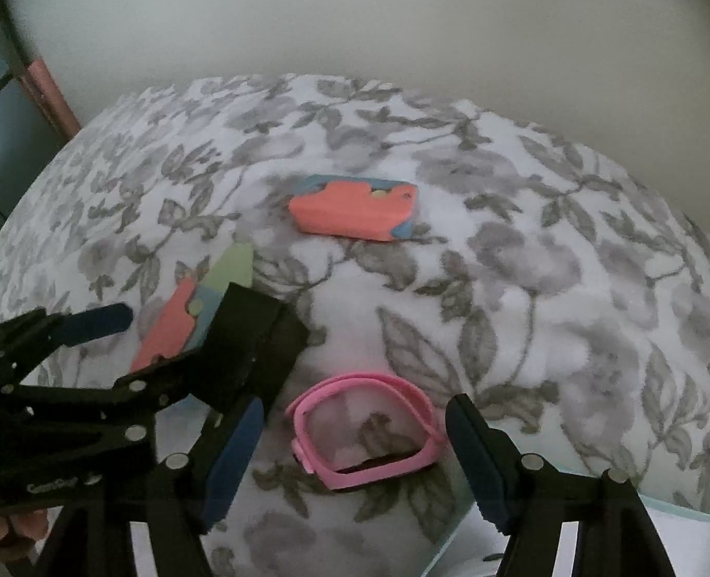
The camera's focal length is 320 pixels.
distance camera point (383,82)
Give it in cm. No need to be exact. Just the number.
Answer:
28
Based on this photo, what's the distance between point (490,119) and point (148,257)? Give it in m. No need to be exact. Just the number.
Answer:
0.30
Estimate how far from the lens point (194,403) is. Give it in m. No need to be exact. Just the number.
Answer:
0.15
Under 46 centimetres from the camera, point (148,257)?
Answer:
yes
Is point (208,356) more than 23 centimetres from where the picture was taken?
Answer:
no
